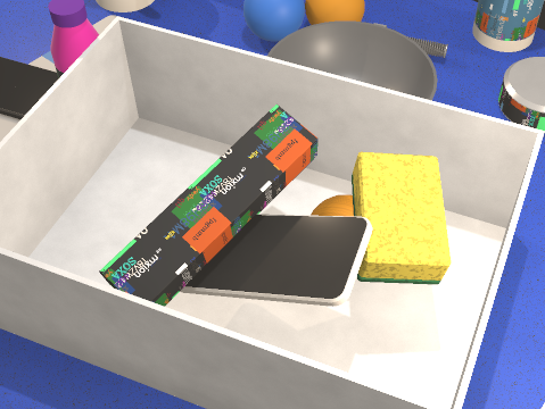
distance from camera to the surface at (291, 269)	22 in
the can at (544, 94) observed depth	30 in
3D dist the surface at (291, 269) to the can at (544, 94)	14 in
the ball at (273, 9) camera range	33 in
